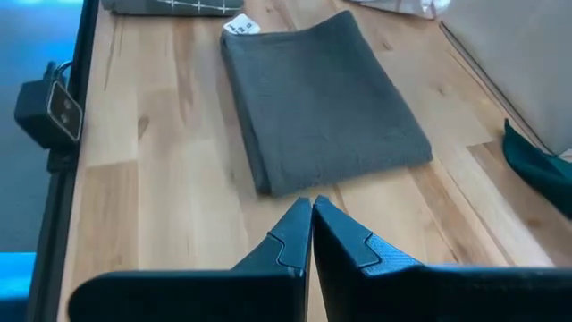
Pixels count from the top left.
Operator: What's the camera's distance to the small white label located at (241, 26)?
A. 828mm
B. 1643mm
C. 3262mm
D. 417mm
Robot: D
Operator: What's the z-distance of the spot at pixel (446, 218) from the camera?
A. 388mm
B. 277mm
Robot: B
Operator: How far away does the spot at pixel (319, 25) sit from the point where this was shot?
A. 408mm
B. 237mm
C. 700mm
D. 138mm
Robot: A
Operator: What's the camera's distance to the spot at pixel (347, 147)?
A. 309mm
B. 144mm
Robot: A
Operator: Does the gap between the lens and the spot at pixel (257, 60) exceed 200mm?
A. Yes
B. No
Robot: A
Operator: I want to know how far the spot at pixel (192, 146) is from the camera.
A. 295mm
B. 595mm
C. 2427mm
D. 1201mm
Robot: A
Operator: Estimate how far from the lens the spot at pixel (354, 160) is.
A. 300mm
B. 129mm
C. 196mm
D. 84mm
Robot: A
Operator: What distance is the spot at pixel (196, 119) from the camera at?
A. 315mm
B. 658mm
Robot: A
